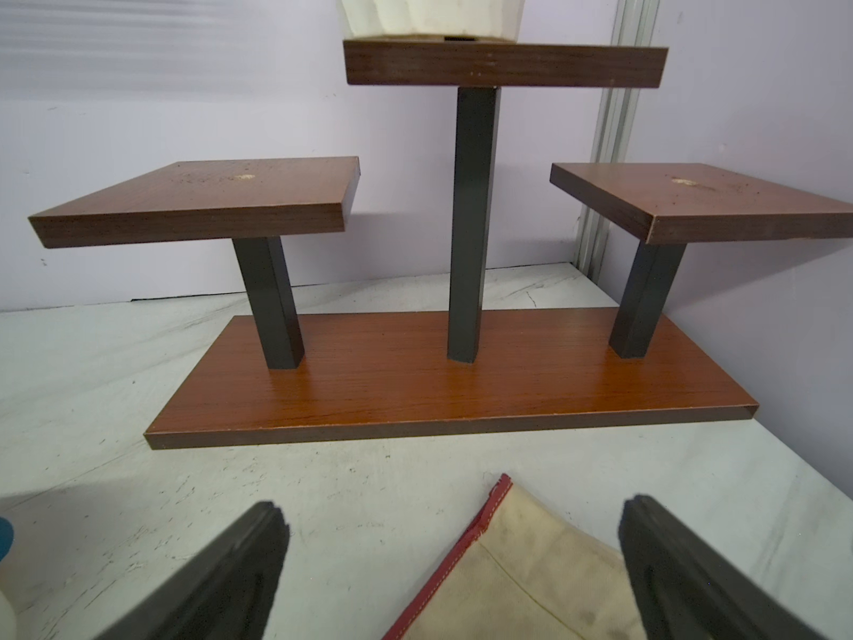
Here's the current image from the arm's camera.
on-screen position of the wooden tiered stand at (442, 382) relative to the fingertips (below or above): above
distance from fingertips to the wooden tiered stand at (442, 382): 8 inches
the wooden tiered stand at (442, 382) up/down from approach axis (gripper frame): down by 4 inches
